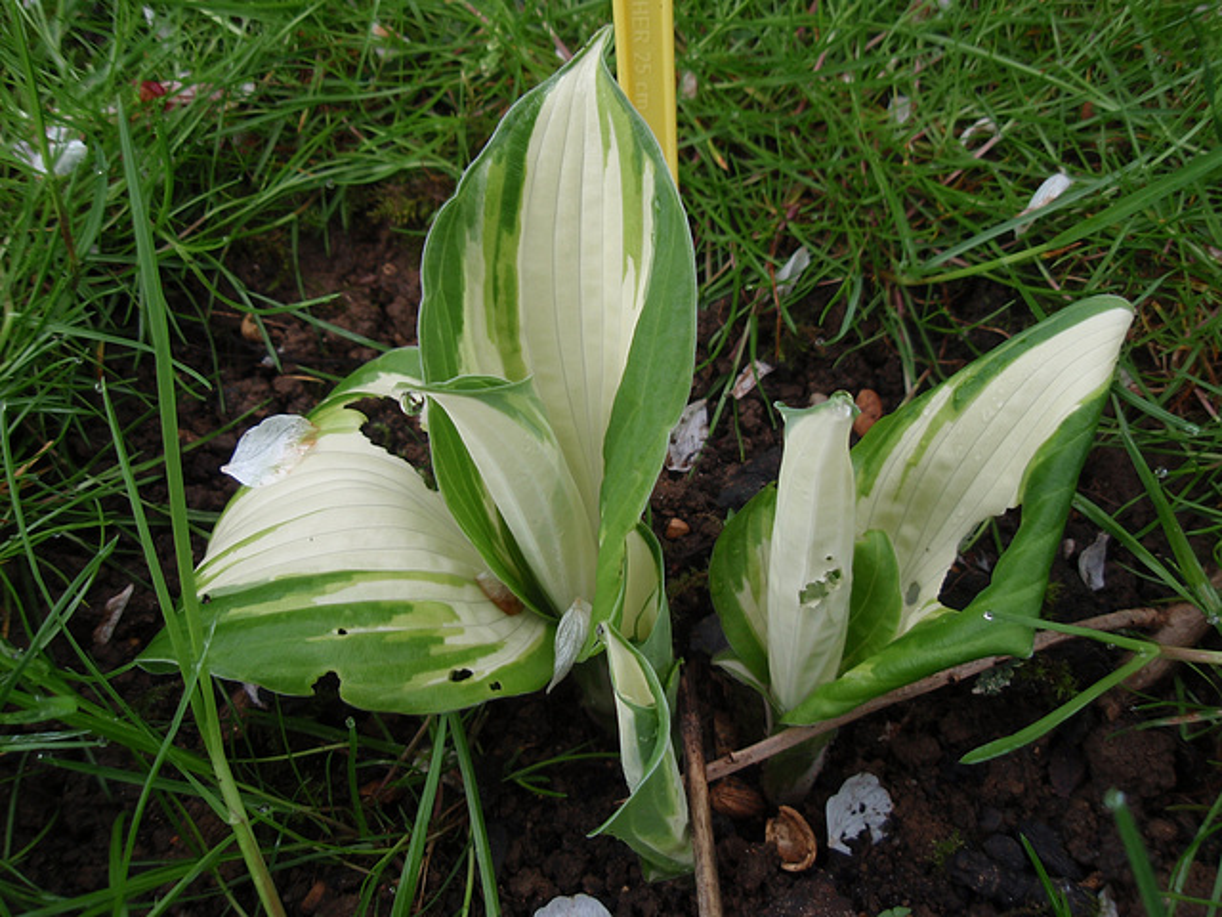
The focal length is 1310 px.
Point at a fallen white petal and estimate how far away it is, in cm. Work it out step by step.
Pixel: (270, 449)
Endpoints: (230, 476), (310, 423)
Span in pixels = sqrt((310 - 230)^2 + (476 - 423)^2) = 96 px
True span ≈ 2.2 cm
Distance from the camera = focal length * true span / span in pixels = 1310 * 2.2 / 96 = 30.0 cm
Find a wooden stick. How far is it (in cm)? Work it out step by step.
Pixel: (930, 686)
Endpoints: (705, 770), (1186, 602)
Span in pixels = sqrt((1186 - 705)^2 + (770 - 602)^2) = 509 px
True span ≈ 11.0 cm
Distance from the camera = focal length * true span / span in pixels = 1310 * 11.0 / 509 = 28.3 cm
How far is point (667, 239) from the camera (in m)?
0.262
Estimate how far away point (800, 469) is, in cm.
23.6
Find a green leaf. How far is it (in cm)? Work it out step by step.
Pixel: (569, 291)
Endpoints: (552, 79), (604, 618)
Span in pixels = sqrt((604 - 552)^2 + (618 - 79)^2) = 542 px
True span ≈ 11.4 cm
Distance from the camera = focal length * true span / span in pixels = 1310 * 11.4 / 542 = 27.6 cm
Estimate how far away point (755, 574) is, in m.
0.283
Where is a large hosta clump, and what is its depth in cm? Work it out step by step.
Pixel: (506, 457)
Endpoints: (409, 709), (604, 33)
Span in pixels = sqrt((604 - 409)^2 + (709 - 33)^2) = 704 px
True span ≈ 14.8 cm
Distance from the camera = focal length * true span / span in pixels = 1310 * 14.8 / 704 = 27.5 cm
